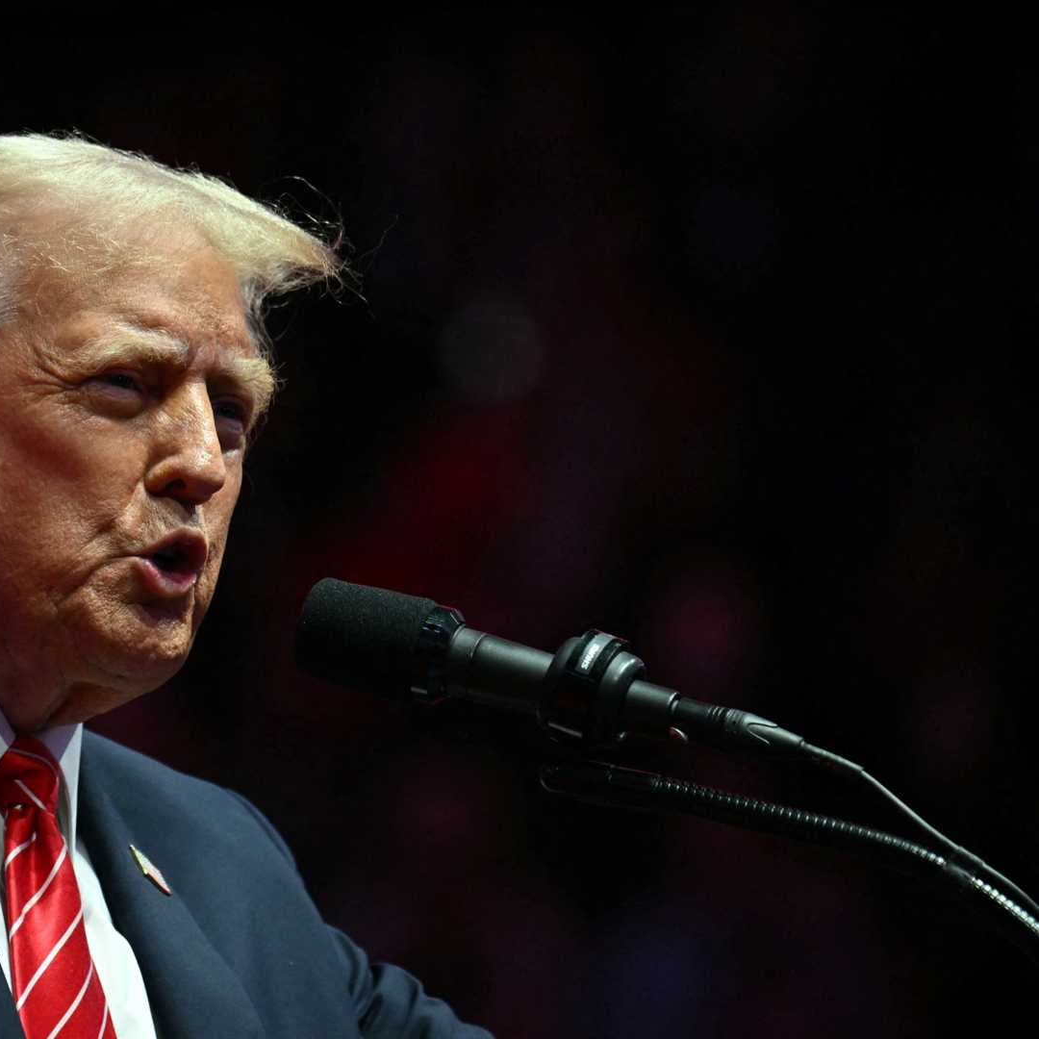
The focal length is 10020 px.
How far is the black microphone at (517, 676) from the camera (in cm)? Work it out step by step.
Edge pixels: (297, 629), (801, 737)
Real size parallel to the image plane ≈ 22.8 cm
Size in the image = √((801 - 297)² + (737 - 629)²) = 515 px
Depth = focal length · real size / size in the image = 10020 · 22.8 / 515 = 443.6 cm
